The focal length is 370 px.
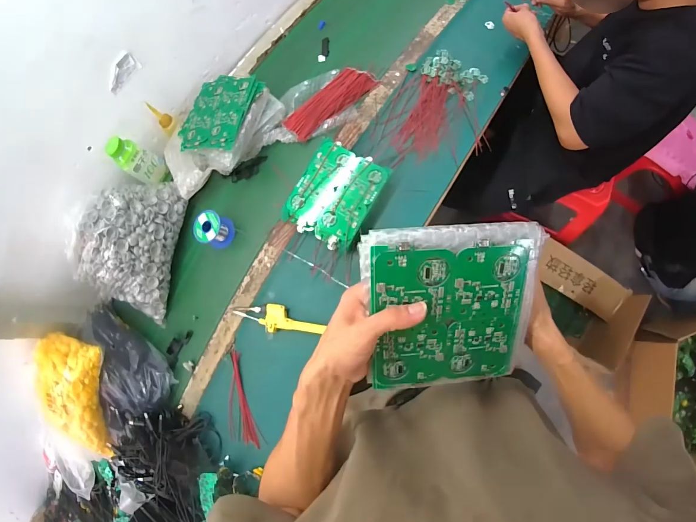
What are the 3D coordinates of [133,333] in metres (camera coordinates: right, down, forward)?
(-0.491, 0.166, 0.710)

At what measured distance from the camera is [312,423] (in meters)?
0.343

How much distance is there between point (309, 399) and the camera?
33.7 cm

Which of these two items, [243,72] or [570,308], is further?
[570,308]

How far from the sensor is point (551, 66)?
51.2cm

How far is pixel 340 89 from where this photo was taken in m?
0.700

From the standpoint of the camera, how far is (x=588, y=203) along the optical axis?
0.841 metres

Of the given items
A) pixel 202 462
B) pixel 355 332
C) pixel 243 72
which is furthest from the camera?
pixel 243 72

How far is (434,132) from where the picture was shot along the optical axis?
66.8 centimetres

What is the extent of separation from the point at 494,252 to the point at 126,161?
0.683 metres

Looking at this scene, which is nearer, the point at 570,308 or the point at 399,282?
the point at 399,282

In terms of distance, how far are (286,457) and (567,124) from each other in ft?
2.086

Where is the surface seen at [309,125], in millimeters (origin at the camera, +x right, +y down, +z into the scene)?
(-83, -272, 705)

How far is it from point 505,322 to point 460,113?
1.641 feet

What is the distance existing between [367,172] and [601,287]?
97.4 centimetres

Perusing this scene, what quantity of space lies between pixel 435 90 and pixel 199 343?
0.713 m

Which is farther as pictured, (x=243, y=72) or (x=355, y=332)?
(x=243, y=72)

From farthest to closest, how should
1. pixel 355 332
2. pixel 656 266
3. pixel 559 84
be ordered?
1. pixel 656 266
2. pixel 559 84
3. pixel 355 332

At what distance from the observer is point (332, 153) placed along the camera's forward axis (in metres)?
0.651

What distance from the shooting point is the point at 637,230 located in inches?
38.08

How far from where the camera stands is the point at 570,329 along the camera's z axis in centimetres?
124.6

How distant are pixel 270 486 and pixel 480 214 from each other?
732 mm

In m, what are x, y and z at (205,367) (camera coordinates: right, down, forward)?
(-0.301, 0.220, 0.695)
